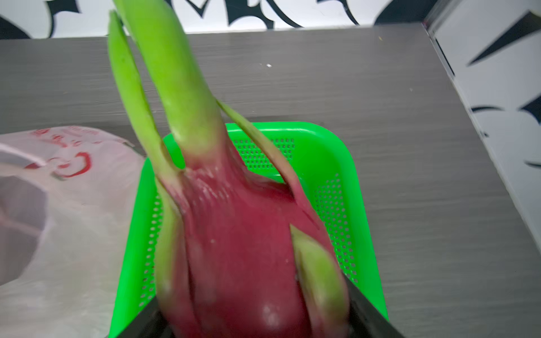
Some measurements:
Query: Which has the lower depth value, point (378, 311) or point (134, 210)?
Result: Point (378, 311) is closer to the camera.
Query: please estimate depth for point (106, 148)
Result: It's about 24.1 centimetres away.
Query: Does point (93, 69) or point (355, 268) sit farther from the camera?
Result: That's point (93, 69).
